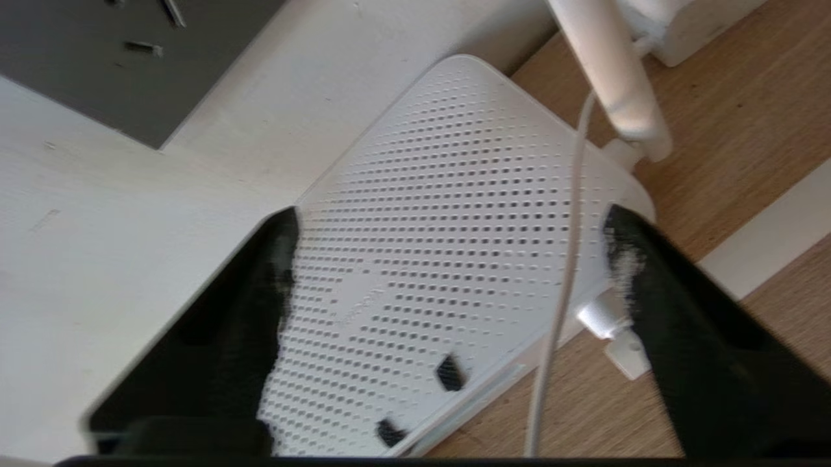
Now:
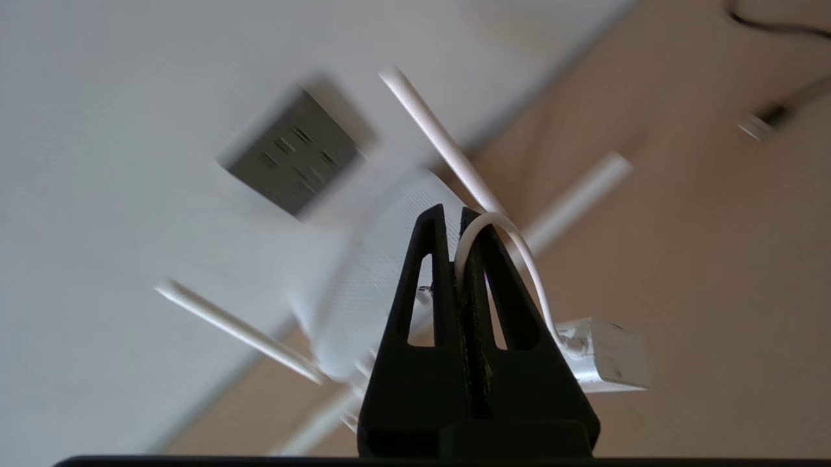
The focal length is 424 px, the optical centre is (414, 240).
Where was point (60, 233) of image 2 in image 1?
out of view
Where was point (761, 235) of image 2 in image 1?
out of view
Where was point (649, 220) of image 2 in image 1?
out of view
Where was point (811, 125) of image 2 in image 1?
out of view
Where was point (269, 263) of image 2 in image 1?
out of view
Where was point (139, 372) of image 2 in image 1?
out of view
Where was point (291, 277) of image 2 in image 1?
[75, 252]
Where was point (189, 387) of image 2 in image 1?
out of view
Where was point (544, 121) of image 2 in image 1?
out of view
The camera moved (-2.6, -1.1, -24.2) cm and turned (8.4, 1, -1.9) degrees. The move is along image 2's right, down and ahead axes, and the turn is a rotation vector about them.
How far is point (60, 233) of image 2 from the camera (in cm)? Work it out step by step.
In image 1: out of view, so can't triangulate
Depth by eye ≈ 29.5 cm
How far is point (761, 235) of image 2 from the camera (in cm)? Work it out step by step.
In image 1: out of view, so can't triangulate
Depth by eye ≈ 31.4 cm
